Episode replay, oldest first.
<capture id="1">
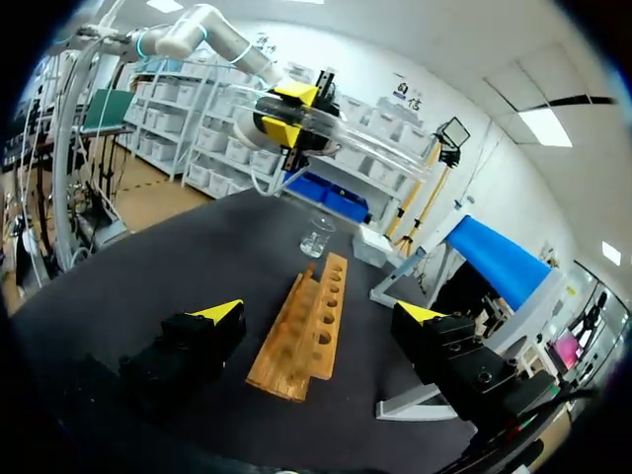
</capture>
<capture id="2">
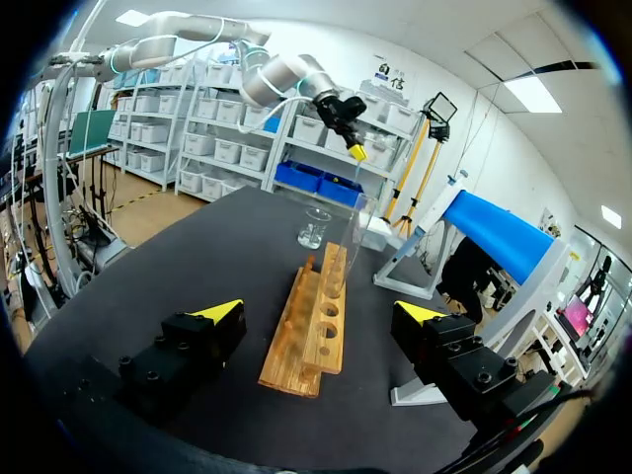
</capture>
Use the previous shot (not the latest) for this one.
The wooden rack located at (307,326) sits 0.19 m from the camera.
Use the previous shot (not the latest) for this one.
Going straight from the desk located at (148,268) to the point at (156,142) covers 2.96 m.
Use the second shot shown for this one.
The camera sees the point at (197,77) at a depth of 1.63 m.
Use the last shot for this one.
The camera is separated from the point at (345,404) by 0.18 m.
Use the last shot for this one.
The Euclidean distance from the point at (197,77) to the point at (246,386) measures 2.82 m.
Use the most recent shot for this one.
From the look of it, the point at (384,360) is 0.26 m from the camera.
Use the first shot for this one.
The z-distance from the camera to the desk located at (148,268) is 0.24 m.
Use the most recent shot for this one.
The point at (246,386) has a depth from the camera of 0.17 m.
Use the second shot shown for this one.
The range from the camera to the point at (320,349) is 0.17 m.
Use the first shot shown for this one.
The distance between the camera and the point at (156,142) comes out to 2.01 m.
